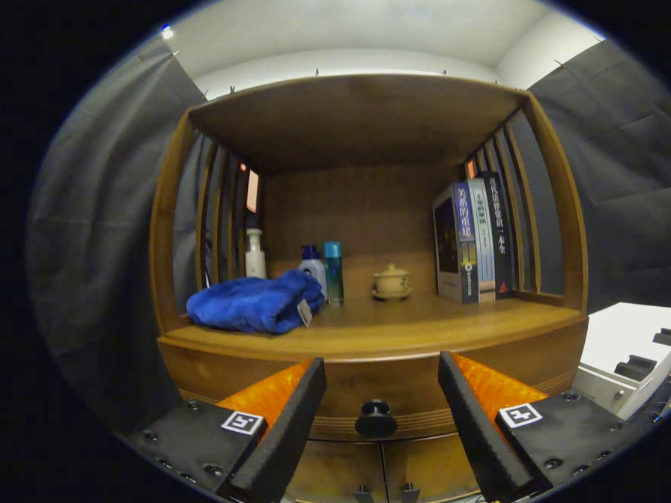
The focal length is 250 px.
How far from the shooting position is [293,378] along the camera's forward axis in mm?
121

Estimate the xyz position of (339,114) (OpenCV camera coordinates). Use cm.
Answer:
(-0.5, -28.0, 37.4)

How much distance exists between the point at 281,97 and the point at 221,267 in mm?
358

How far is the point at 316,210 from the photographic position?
626mm

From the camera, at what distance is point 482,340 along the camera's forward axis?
20.4cm

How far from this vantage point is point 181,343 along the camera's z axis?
0.256 meters

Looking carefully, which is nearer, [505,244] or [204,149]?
[505,244]

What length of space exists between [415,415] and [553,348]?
0.188 meters

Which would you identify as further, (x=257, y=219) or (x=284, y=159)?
(x=257, y=219)

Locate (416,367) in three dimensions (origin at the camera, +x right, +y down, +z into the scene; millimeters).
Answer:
(75, 131, 206)

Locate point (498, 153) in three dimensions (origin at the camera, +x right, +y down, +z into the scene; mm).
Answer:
(311, -234, 372)

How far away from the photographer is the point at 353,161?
58.3 centimetres

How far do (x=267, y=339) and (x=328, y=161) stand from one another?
1.598 feet

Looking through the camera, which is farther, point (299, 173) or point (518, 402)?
point (299, 173)

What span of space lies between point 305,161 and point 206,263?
1.191 ft

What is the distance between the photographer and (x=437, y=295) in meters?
0.507

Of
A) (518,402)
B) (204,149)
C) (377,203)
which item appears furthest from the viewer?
(204,149)

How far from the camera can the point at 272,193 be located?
64.7 centimetres

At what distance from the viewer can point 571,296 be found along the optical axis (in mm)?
205

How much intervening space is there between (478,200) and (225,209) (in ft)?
1.607

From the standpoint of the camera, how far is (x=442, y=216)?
47.4cm

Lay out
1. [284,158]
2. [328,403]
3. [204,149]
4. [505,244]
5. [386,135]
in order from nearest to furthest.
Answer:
[328,403] → [505,244] → [386,135] → [284,158] → [204,149]

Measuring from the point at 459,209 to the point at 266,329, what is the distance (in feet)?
1.254
